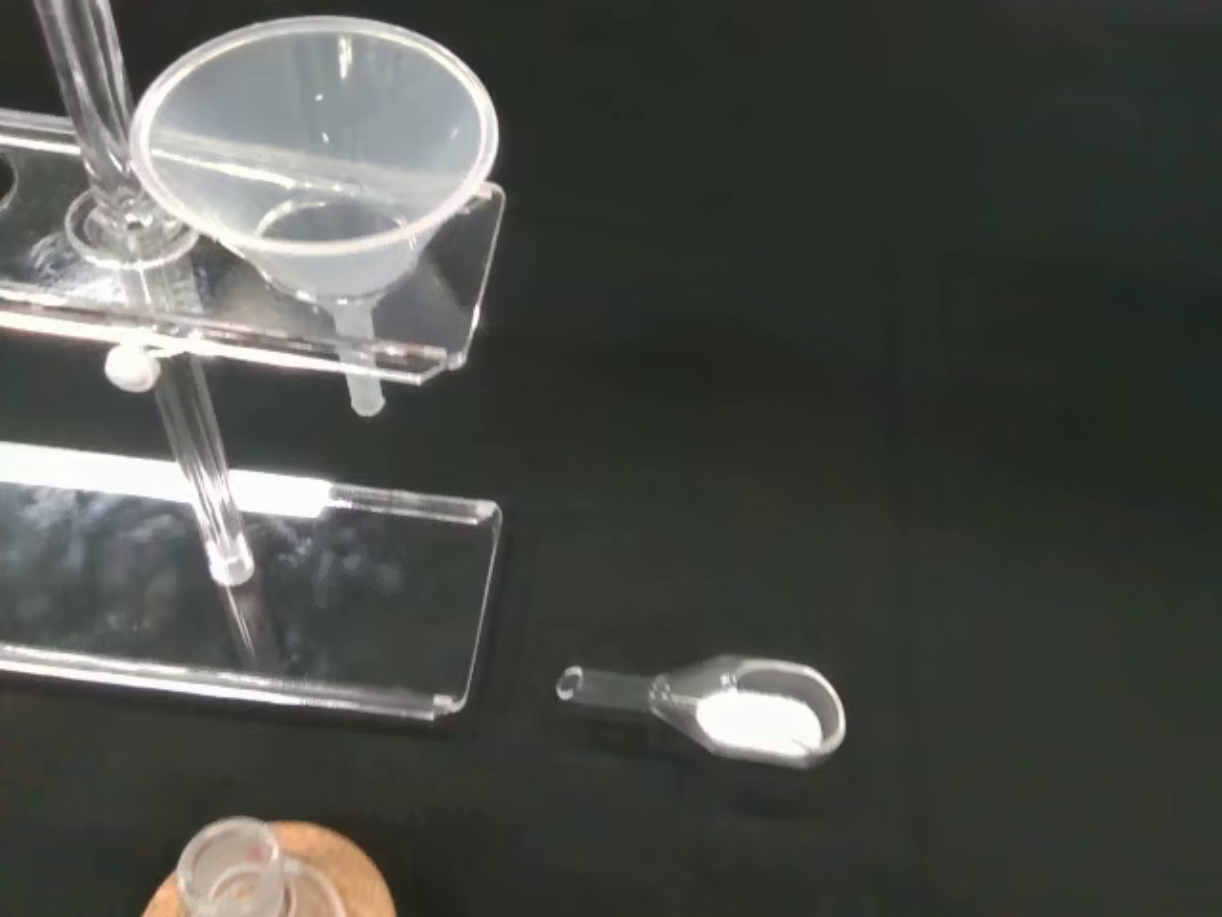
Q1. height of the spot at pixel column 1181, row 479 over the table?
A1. 0.000 m

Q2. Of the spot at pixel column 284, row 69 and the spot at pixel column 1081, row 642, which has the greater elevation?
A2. The spot at pixel column 284, row 69

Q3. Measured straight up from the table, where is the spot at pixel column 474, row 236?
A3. 0.180 m

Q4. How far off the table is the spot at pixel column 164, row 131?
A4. 0.212 m

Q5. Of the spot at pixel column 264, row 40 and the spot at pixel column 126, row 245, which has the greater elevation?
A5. The spot at pixel column 264, row 40

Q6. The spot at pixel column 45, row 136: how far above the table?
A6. 0.186 m

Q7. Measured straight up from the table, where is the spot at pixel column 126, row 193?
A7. 0.187 m

